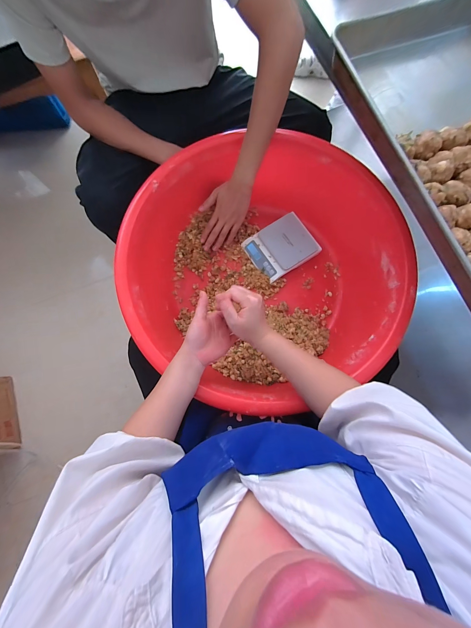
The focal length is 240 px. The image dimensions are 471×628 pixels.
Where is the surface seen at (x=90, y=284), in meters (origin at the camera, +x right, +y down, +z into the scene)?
(-0.977, -0.198, 1.621)

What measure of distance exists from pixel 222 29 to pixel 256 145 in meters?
0.578

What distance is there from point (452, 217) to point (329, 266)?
13.89 inches

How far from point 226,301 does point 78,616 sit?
1.155ft

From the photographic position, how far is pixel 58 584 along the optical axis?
0.598ft

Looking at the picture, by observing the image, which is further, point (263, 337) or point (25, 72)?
point (25, 72)

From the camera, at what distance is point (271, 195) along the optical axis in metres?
0.730

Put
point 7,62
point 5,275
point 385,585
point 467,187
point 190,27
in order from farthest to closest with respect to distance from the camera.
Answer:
point 5,275 → point 7,62 → point 190,27 → point 467,187 → point 385,585

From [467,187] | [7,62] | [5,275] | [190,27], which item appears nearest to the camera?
[467,187]

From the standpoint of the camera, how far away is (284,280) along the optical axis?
70.4 cm

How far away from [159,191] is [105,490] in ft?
1.839

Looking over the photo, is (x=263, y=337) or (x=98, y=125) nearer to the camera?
(x=263, y=337)

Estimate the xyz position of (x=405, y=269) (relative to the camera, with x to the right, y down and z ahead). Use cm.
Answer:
(36.8, -9.7, 52.4)

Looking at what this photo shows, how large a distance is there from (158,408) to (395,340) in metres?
0.466

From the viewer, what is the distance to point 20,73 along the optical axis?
2.556 feet

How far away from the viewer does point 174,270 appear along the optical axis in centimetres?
69.7

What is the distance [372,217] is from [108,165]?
0.668 metres

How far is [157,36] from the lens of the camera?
0.555 meters

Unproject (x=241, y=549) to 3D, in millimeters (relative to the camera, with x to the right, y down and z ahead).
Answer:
(5, 189, 194)

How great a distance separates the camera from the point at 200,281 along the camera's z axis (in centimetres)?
71.4

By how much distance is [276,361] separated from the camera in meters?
0.432

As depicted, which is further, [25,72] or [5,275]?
[5,275]

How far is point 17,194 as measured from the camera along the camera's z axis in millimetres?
1676
